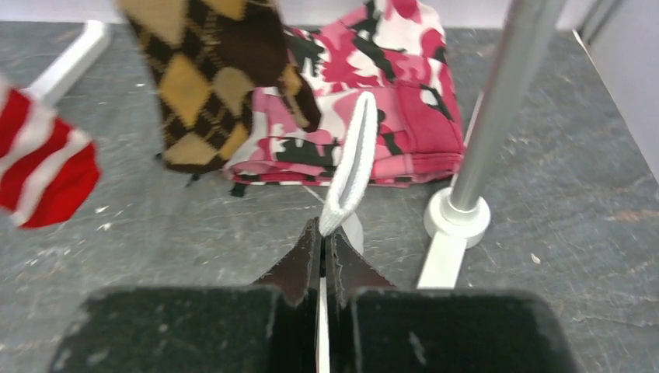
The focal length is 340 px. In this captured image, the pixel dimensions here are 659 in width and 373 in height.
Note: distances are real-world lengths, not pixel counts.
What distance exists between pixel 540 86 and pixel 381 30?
0.225m

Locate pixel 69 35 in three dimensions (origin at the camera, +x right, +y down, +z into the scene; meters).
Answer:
(-0.427, -0.252, 0.550)

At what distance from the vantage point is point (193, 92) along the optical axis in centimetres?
21.9

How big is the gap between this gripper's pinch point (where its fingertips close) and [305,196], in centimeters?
21.6

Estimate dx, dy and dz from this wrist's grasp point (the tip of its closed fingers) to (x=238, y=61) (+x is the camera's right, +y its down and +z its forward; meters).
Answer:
(-0.054, -0.097, 0.062)

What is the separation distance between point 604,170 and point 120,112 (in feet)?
1.950

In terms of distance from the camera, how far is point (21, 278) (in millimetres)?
326

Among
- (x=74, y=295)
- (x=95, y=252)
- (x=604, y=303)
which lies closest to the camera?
(x=604, y=303)

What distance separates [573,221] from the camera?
0.337 meters

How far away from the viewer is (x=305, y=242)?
0.368ft

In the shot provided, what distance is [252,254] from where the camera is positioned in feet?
1.084

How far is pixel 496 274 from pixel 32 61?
702 millimetres

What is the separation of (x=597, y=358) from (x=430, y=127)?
0.807 ft

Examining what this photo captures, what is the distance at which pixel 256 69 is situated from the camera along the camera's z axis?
0.214 metres

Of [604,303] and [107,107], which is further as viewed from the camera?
[107,107]

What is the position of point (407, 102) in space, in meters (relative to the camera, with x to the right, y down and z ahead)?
(0.090, -0.096, 0.378)

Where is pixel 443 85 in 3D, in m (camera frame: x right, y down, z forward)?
(0.143, -0.127, 0.414)

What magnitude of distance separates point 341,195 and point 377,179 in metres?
0.237

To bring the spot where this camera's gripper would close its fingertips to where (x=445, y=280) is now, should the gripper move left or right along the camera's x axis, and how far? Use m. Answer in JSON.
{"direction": "right", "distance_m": 0.103}

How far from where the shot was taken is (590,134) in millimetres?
396

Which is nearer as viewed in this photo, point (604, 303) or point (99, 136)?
point (604, 303)

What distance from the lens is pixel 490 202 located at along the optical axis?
35.2 centimetres

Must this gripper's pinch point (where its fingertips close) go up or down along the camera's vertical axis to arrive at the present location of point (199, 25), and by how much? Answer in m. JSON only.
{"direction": "up", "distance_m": 0.108}

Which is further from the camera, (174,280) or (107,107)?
(107,107)

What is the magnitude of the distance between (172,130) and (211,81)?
4.9 centimetres

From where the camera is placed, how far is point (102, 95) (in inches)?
18.37

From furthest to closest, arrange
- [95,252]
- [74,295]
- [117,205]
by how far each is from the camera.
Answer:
[117,205]
[95,252]
[74,295]
